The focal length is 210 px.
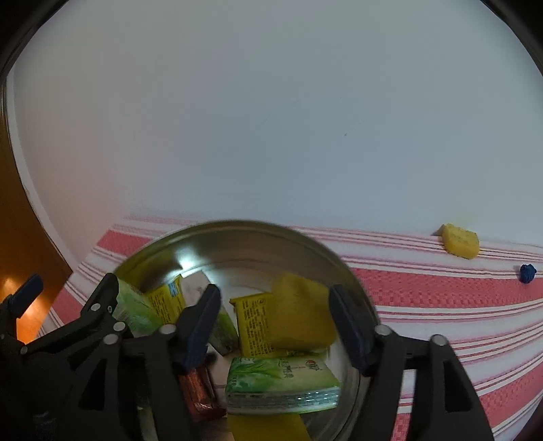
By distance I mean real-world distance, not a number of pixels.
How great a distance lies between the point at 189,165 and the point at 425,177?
35.4 centimetres

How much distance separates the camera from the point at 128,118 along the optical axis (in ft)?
0.874

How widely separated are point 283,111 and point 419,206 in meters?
0.234

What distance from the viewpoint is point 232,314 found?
190mm

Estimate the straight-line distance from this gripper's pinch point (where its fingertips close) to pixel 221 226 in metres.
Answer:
0.100

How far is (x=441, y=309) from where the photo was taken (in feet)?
0.533

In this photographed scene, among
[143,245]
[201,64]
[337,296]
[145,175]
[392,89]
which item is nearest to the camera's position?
[337,296]

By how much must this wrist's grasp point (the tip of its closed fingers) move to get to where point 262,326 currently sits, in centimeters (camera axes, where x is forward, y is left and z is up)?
(3.1, 0.8, -3.9)

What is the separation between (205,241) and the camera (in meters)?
0.209

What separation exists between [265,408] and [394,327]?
142mm

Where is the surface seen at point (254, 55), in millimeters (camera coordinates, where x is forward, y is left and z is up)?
(183, 20, 214)

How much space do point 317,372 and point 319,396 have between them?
19 mm

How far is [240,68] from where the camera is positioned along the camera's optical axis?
0.197 metres

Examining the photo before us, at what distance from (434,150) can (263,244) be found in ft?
0.822

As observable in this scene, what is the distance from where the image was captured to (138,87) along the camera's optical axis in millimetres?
226

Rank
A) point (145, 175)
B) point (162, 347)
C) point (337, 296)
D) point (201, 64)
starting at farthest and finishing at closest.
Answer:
1. point (145, 175)
2. point (201, 64)
3. point (337, 296)
4. point (162, 347)

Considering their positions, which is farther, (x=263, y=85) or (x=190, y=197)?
(x=190, y=197)

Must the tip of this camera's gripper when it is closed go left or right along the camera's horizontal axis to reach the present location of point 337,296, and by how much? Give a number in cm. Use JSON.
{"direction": "right", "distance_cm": 3.2}

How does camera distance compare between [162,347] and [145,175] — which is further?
[145,175]

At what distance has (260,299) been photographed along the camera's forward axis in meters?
0.170

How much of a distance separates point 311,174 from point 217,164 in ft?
0.456

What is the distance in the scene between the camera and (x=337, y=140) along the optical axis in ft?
0.762

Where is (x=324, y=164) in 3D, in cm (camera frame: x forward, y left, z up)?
(25.8, -7.1, 9.1)

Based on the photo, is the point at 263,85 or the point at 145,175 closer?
the point at 263,85

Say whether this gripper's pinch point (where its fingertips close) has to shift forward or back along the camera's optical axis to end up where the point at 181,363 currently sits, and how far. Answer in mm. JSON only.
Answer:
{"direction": "back", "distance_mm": 69}

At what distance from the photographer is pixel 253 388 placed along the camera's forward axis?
9.8 cm

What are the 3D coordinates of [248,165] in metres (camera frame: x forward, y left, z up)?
(0.285, 0.031, 0.097)
